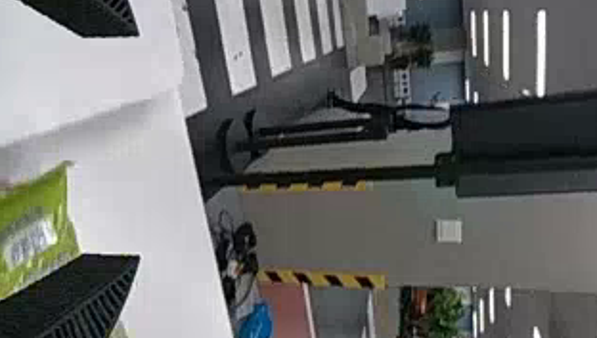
distance camera to point (427,272):
7.6 feet
point (282,77) depth value:
11.1 feet
camera depth of point (266,222):
8.3 feet
point (347,275) ↔ point (538,35) distance:
15.9 feet
farther from lens, point (538,35) or point (596,279):
Point (538,35)
